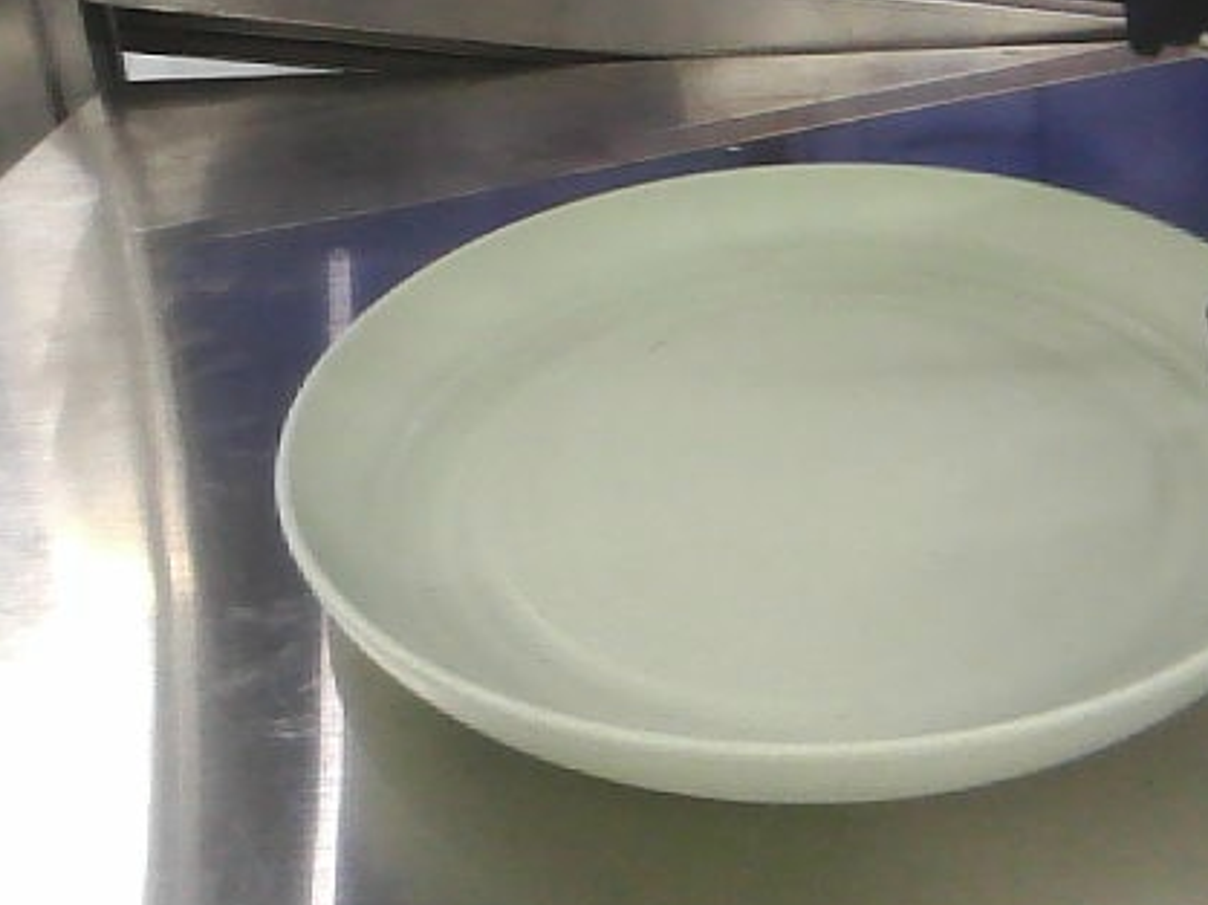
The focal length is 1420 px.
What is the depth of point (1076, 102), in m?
0.742
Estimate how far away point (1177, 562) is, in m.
0.291
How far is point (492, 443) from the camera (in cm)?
33.6
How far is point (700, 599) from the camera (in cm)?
28.0
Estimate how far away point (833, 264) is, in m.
0.409
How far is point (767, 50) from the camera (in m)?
0.633
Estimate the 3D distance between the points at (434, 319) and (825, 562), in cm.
12.6
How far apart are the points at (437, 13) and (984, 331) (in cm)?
33.2
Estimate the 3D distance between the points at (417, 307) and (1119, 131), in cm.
47.5
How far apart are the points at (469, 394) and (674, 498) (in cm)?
6.7
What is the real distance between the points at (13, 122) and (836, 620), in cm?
48.3
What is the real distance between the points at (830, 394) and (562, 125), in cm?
32.2
